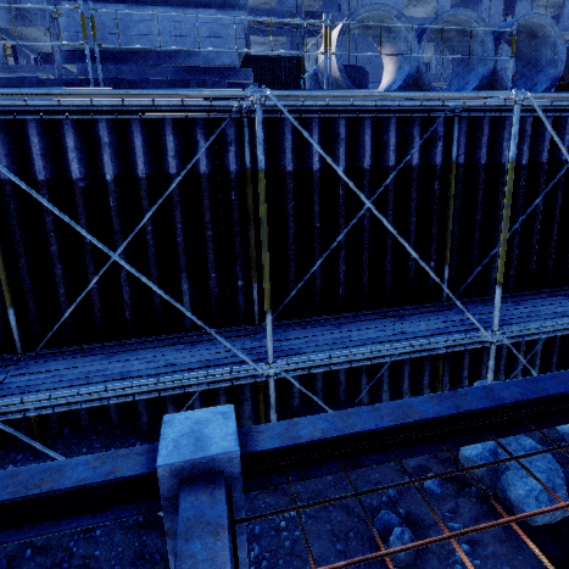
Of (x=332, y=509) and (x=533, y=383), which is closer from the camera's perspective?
(x=533, y=383)

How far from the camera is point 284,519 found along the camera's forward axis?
633 centimetres

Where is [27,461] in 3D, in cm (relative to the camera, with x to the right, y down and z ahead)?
(-438, 298, 701)

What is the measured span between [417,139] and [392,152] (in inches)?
21.7

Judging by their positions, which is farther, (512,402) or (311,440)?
(512,402)

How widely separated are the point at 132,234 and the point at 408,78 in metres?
6.00

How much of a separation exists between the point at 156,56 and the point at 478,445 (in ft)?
34.1

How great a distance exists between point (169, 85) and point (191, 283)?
3.83 metres

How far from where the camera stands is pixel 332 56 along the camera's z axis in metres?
7.10

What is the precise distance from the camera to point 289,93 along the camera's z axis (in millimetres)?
4967

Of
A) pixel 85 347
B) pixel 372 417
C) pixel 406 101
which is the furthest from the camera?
pixel 85 347

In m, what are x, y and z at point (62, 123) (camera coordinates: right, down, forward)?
(-3.43, -2.51, 5.96)

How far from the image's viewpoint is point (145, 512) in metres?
3.21

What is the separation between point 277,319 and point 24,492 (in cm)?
520

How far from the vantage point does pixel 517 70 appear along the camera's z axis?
8.97 metres

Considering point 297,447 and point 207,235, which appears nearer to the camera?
point 297,447

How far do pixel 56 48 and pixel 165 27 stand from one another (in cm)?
2250

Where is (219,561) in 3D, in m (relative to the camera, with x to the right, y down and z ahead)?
(-0.37, 1.61, 2.42)

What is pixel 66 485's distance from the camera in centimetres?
303

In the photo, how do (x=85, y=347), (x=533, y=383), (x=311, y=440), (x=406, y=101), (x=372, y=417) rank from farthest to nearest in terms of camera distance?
(x=85, y=347)
(x=406, y=101)
(x=533, y=383)
(x=372, y=417)
(x=311, y=440)

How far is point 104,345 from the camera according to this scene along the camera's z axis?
698 centimetres

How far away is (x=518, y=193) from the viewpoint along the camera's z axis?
7.99m

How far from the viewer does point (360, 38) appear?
2836 cm
